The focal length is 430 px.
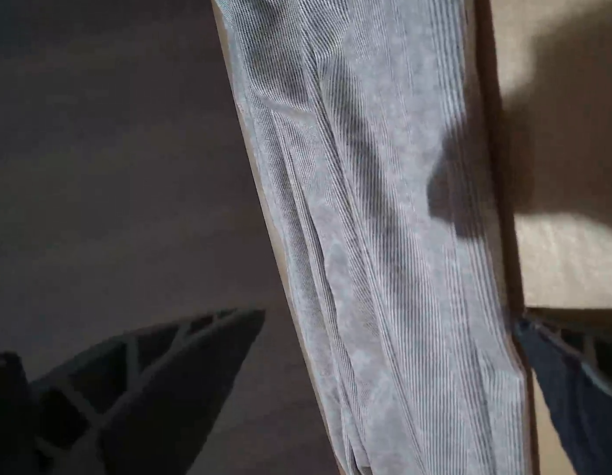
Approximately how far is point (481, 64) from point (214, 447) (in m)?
1.500

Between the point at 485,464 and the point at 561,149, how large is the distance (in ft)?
0.412

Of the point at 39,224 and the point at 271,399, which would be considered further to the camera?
the point at 271,399

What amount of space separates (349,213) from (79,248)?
104.4 centimetres

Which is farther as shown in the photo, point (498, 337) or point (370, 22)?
point (370, 22)

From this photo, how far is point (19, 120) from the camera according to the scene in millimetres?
945

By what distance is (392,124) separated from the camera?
5.98 inches

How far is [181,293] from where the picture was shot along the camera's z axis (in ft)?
3.888

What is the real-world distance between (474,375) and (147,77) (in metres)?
1.031

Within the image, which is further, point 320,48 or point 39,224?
point 39,224

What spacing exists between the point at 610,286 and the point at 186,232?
1115mm

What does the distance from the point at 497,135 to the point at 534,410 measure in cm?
8.8

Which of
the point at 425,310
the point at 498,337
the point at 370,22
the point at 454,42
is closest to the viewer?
the point at 454,42

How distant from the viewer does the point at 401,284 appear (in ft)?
0.561

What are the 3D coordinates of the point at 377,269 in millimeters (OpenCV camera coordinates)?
(28, 14, 176)

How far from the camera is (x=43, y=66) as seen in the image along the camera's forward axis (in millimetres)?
920

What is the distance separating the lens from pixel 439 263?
14.3 cm

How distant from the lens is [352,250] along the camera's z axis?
0.680 feet

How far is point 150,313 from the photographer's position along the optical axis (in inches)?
46.36

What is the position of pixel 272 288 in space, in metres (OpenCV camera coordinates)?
(-0.100, 0.145, 1.252)

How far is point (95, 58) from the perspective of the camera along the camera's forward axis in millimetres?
943

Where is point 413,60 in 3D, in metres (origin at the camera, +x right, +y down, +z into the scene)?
(0.031, -0.053, 0.120)

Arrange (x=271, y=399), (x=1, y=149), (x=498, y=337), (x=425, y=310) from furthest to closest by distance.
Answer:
(x=271, y=399) > (x=1, y=149) > (x=425, y=310) > (x=498, y=337)
